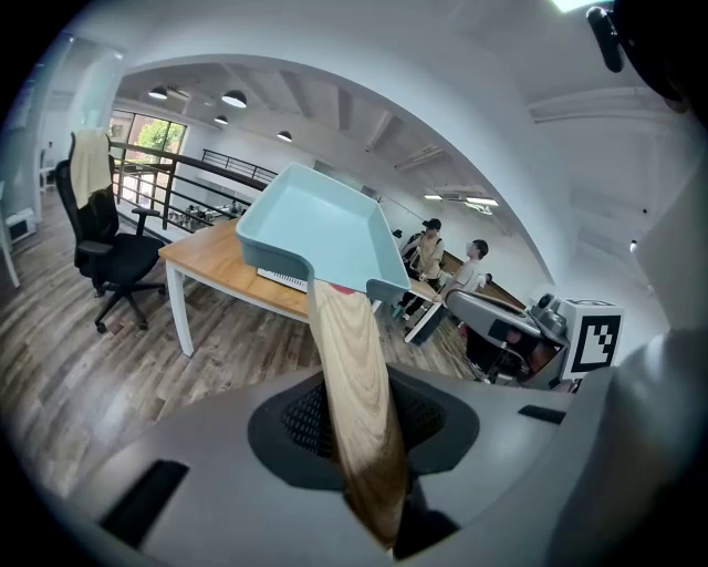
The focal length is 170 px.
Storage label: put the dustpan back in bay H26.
Q1. Camera distance of the point @ (x=320, y=234), in feet? Reply in plain English.
A1. Somewhere near 0.7 feet.

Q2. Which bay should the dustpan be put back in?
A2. Bay H26

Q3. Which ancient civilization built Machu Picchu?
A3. The Inca

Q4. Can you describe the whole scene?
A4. A wide fisheye view shows a bright indoor space with a wood-look floor, a white curved arch and a railing. A pale blue scoop-like object with a long handle is in the foreground, in front of a wooden-topped table and near a black office chair. Two people are in the background.

Q5. In three-dimensional space, how far apart are the point @ (x=320, y=234) and the point at (x=416, y=188), in feet? Reply in plain English.
A5. Around 24.3 feet, point to point.

Q6. Need the farther of the point at (x=414, y=179) and the point at (x=236, y=302) from the camera. Reply in plain English.
A6. The point at (x=414, y=179) is deeper.

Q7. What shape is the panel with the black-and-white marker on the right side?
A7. Square

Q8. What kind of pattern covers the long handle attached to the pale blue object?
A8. Wood grain

